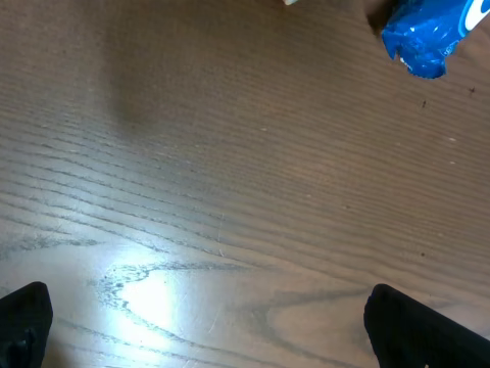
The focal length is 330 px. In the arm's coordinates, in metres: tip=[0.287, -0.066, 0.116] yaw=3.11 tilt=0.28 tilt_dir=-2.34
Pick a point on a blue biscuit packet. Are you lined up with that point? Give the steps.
Blue biscuit packet: at (430, 25)
Going straight down, the gripper lands at: (167, 187)
Offset right in the image ≈ 0.144 m
Offset up in the image ≈ 0.098 m
Image right, in the arm's axes = (cos(yaw), sin(yaw)) = (cos(3.11), sin(3.11)) = (-1.000, 0.032)
Image up, in the arm's axes = (-sin(yaw), cos(yaw)) = (-0.032, -1.000)
Move = offset right · image right + offset up · image up = 0.144 · (-1.000, 0.032) + 0.098 · (-0.032, -1.000) = (-0.147, -0.093) m
Goal = tip + move = (0.287, -0.066) + (-0.147, -0.093) = (0.140, -0.159) m
Distance to move = √((-0.147)² + (-0.093)²) = 0.174 m
Lined up (within 0.02 m)? 0.174 ≥ 0.02, so no
